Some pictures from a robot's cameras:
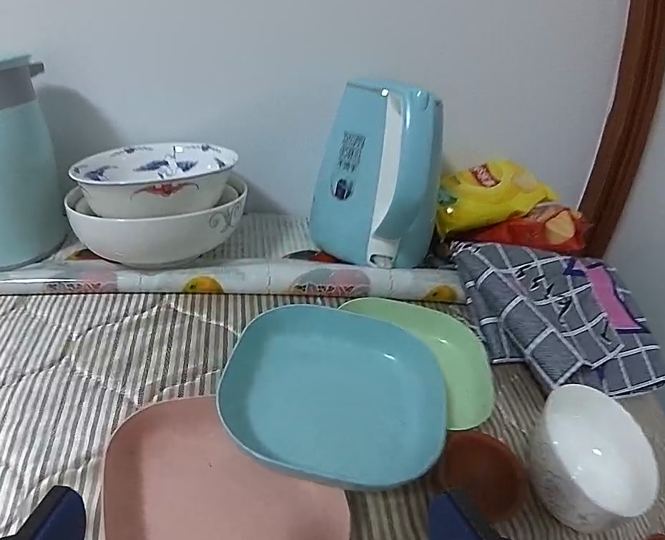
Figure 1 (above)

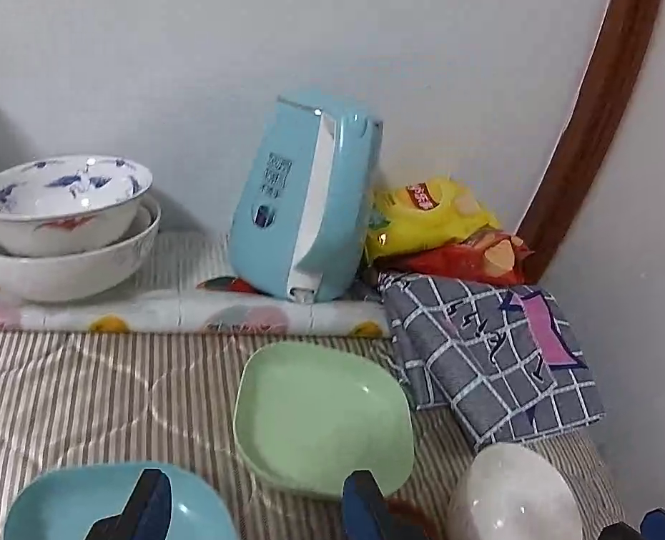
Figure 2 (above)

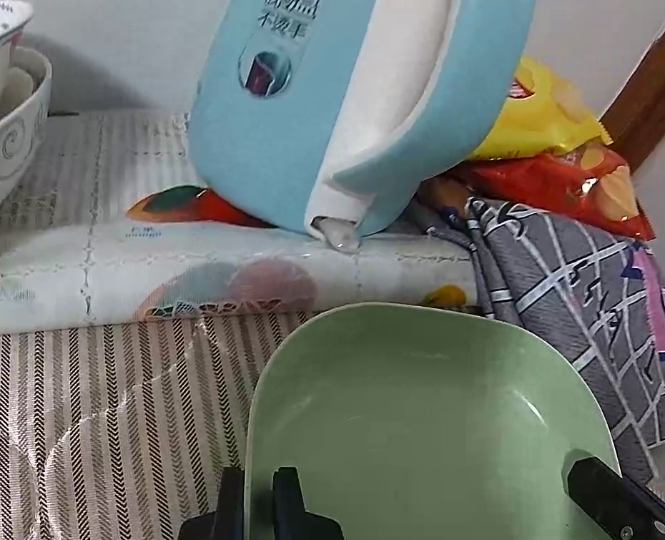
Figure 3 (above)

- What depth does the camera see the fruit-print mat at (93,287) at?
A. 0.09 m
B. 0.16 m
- B. 0.16 m
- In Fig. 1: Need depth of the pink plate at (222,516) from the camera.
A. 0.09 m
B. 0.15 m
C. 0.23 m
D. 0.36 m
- C. 0.23 m
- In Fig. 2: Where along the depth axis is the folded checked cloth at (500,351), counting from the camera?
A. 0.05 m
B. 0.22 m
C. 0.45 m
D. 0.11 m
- C. 0.45 m
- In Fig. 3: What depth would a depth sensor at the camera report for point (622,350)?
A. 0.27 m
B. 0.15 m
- A. 0.27 m
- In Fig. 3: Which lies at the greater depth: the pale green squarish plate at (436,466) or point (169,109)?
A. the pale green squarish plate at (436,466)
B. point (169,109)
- B. point (169,109)
